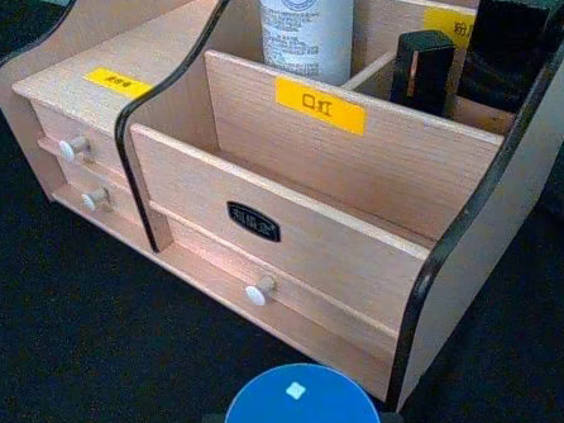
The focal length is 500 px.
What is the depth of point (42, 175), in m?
0.333
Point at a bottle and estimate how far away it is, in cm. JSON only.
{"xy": [305, 5], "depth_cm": 21.7}
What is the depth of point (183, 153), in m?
0.223
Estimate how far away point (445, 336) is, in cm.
24.1
